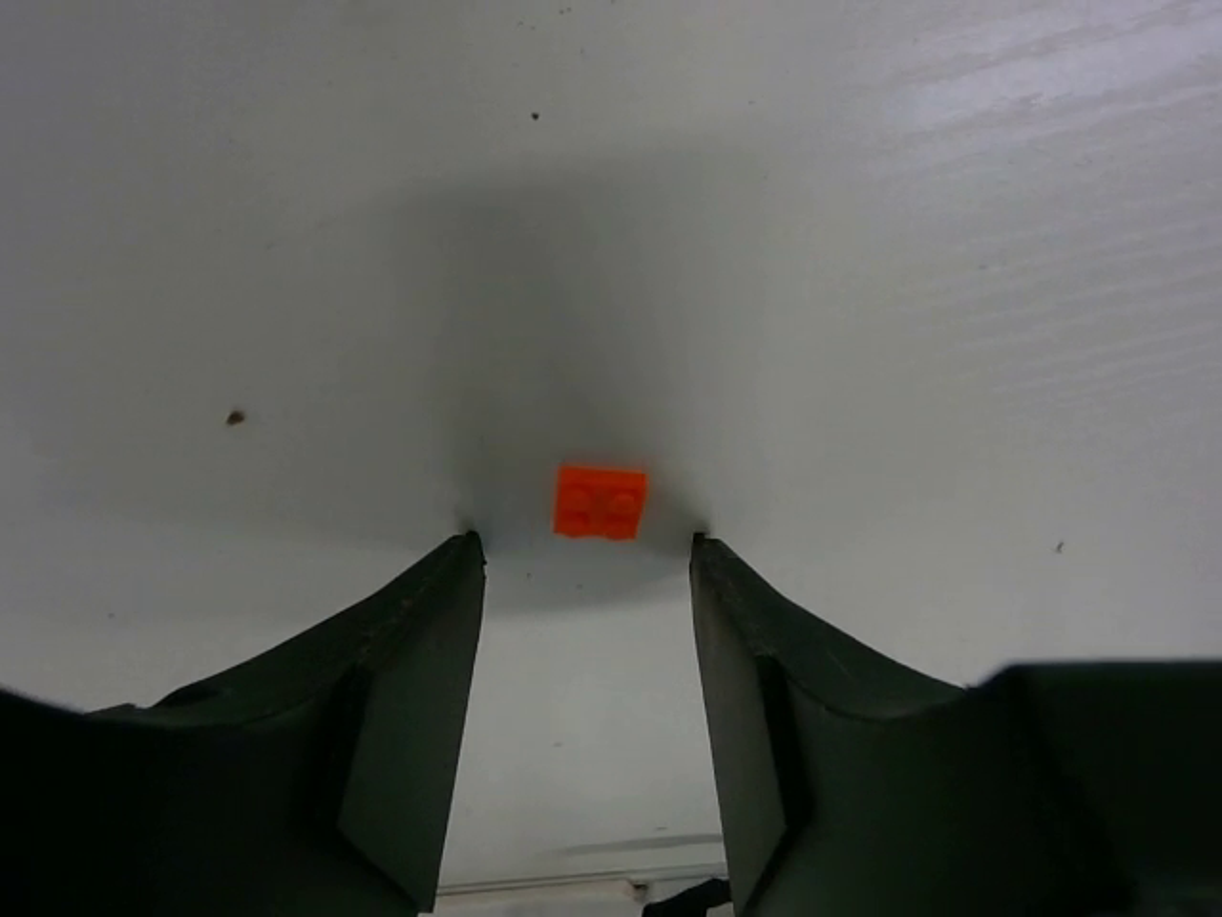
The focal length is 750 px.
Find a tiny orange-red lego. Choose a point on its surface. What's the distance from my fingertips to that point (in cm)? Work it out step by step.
Where the fingertips would meet: pixel (584, 552), depth ≈ 14.9 cm
Tiny orange-red lego: pixel (600, 501), depth ≈ 13.7 cm
Ahead = object depth - fingertip depth = 13.7 - 14.9 = -1.2 cm
Right of the fingertips ≈ 0.3 cm
Down from the fingertips ≈ -1.1 cm
Distance = √(ahead² + right² + down²) = √((-1.2)² + 0.3² + (-1.1)²) = 1.7 cm
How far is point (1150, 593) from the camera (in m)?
0.163
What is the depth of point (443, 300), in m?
0.106
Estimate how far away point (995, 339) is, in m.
0.112
